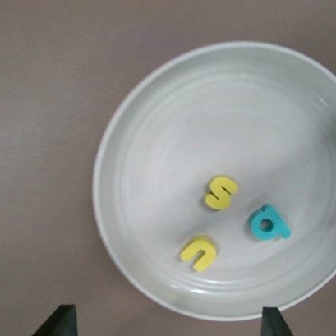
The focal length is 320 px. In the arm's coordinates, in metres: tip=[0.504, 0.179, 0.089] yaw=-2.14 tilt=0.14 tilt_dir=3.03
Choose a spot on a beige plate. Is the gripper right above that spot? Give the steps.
Beige plate: at (175, 108)
Spot straight below the gripper: (171, 248)
Offset right in the picture: about 0.006 m
Offset up in the picture: about 0.104 m
Picture right, in the arm's axes = (cos(yaw), sin(yaw)) = (cos(-2.14), sin(-2.14)) = (-0.539, -0.842)
Picture up, in the arm's axes = (-sin(yaw), cos(yaw)) = (0.842, -0.539)
Move = offset right * picture right + offset up * picture up = 0.006 * (-0.539, -0.842) + 0.104 * (0.842, -0.539) = (0.084, -0.061) m
Goal = tip + move = (0.504, 0.179) + (0.084, -0.061) = (0.588, 0.118) m
Length of the move = sqrt(0.084^2 + (-0.061)^2) = 0.104 m
Lined up (within 0.02 m)? 0.104 >= 0.02, so no
